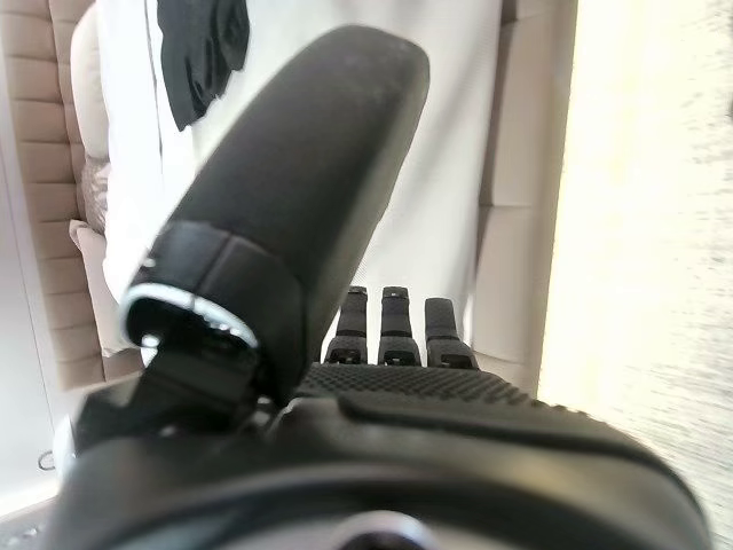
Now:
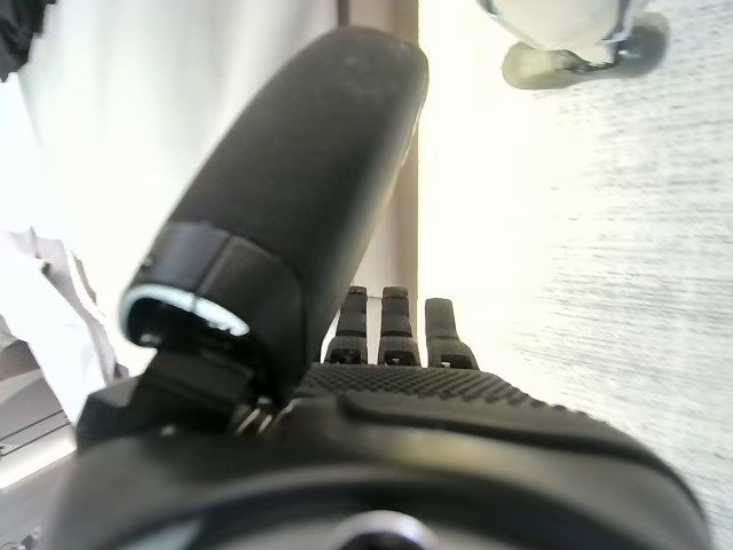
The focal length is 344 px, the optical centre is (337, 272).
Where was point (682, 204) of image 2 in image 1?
out of view
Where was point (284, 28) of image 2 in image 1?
[435, 100]
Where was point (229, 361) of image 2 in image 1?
on the gripper
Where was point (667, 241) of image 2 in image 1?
out of view
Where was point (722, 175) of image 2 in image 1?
out of view
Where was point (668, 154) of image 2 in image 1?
out of view
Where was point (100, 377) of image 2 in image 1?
hidden
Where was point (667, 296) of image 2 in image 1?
out of view
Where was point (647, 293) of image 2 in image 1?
out of view
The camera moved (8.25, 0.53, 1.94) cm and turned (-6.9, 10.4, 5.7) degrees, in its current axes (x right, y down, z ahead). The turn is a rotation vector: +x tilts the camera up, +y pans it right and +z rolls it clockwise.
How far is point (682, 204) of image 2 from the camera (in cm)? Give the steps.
In image 1: out of view, so can't triangulate
Depth by eye ≈ 51.2 cm
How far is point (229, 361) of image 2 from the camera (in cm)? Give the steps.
In image 1: it moves with the camera, so can't triangulate
Depth by eye ≈ 5.3 cm
